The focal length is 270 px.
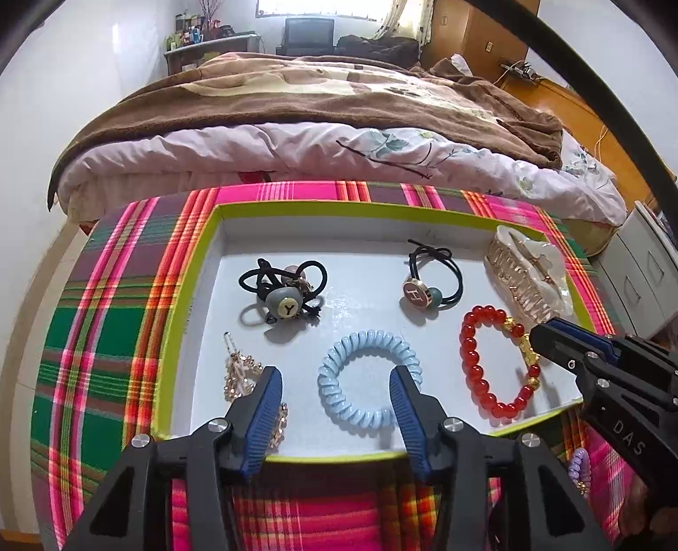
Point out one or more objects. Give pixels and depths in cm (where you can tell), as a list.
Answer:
- gold hair clip (239,373): 12.5 cm
- light blue coil hair tie (331,388)

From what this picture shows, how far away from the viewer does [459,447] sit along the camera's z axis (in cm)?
6.0

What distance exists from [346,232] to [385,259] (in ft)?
0.110

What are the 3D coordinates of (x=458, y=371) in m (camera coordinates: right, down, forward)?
(0.072, 0.056, 0.144)

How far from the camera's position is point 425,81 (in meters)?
1.254

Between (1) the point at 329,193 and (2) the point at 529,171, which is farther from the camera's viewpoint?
(2) the point at 529,171

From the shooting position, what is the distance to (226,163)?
447 mm

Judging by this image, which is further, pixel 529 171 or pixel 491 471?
pixel 529 171

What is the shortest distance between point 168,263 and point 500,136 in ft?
3.127

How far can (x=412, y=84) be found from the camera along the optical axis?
1.056 meters

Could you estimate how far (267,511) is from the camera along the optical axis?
0.089 metres

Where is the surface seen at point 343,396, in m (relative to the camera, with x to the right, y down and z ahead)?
(0.002, 0.060, 0.126)

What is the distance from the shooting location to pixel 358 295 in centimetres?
17.1

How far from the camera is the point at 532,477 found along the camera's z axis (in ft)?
0.143

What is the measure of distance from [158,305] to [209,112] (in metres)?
0.526

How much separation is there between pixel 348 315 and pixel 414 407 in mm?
82

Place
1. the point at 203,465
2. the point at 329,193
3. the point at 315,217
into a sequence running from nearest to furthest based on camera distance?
the point at 203,465, the point at 315,217, the point at 329,193

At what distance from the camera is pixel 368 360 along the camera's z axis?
5.65 inches
